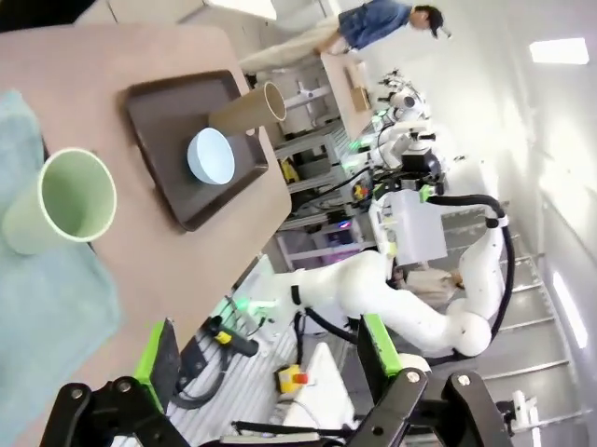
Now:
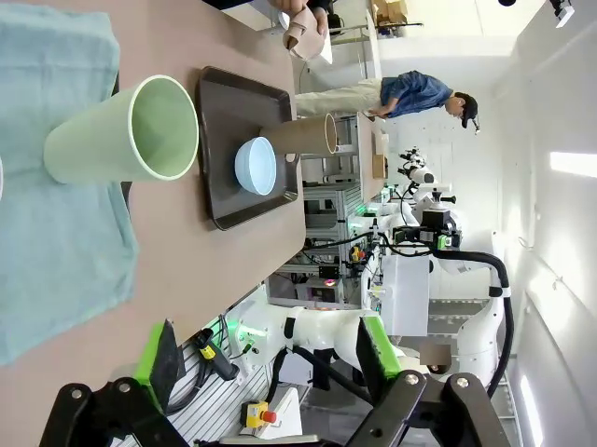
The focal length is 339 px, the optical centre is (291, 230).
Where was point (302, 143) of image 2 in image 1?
[250, 121]
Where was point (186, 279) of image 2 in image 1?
[172, 287]
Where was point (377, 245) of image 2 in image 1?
[375, 181]
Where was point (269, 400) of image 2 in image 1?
[299, 362]
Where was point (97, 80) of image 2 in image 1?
[26, 151]
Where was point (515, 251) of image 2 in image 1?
[520, 150]
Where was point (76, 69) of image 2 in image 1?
[4, 152]
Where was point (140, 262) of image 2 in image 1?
[122, 289]
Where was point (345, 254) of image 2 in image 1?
[348, 195]
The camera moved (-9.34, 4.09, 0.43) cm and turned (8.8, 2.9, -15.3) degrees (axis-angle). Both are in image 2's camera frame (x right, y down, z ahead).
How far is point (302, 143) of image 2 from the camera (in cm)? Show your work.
Same point in image 1: (250, 121)
Lens distortion: small
Without the rotation = (250, 121) rotated by (-8.8, -2.9, 15.3) degrees = (257, 166)
Disparity in x = 257 - 302 = -45 px
Pixels from centre = 257 - 291 = -34 px
Depth = (focal length * move right - pixels from centre * move ahead) / disparity = (339 * (-9.34) - (-34) * 0.43) / (-45) = (-3166.26 - (-14.62)) / (-45) = -3151.64 / (-45) = 70.0 cm
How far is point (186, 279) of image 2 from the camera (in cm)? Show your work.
Same point in image 1: (172, 287)
Lens distortion: too large to triangulate
Estimated depth ≈ 52.6 cm
